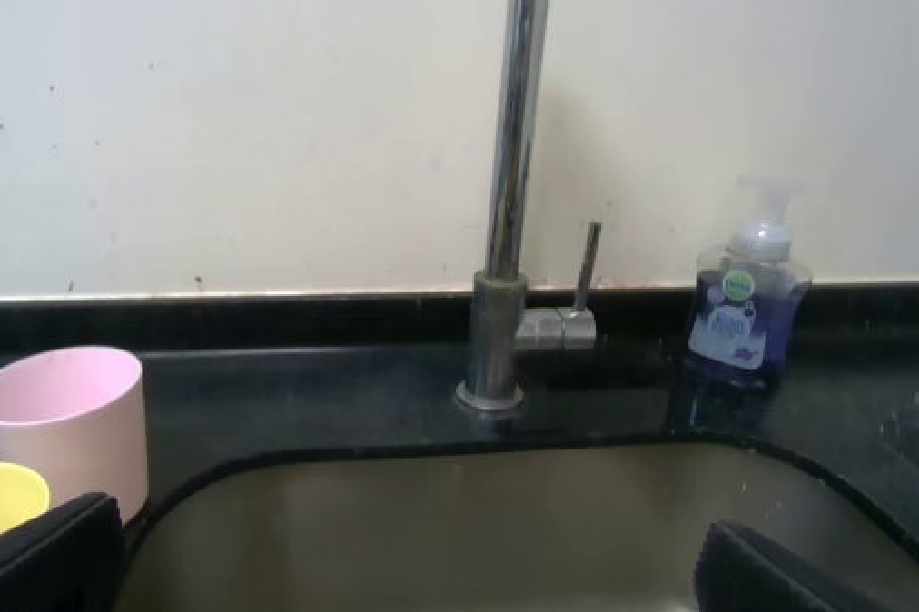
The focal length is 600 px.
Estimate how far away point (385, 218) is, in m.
0.473
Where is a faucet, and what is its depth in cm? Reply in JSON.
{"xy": [507, 327], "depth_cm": 40.8}
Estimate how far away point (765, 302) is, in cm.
45.1
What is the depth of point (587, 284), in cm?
43.2
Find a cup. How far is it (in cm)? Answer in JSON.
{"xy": [91, 454], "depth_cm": 28.2}
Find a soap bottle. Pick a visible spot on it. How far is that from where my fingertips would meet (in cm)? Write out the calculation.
Where the fingertips would meet: at (411, 515), depth ≈ 9.9 cm
Soap bottle: at (752, 284), depth ≈ 45.1 cm
Forward = object depth - fingertip depth = 45.1 - 9.9 = 35.2 cm
Right of the fingertips ≈ 26.1 cm
Down from the fingertips ≈ -6.7 cm
Straight-line distance = √(forward² + right² + down²) = √(35.2² + 26.1² + (-6.7)²) = 44.3 cm
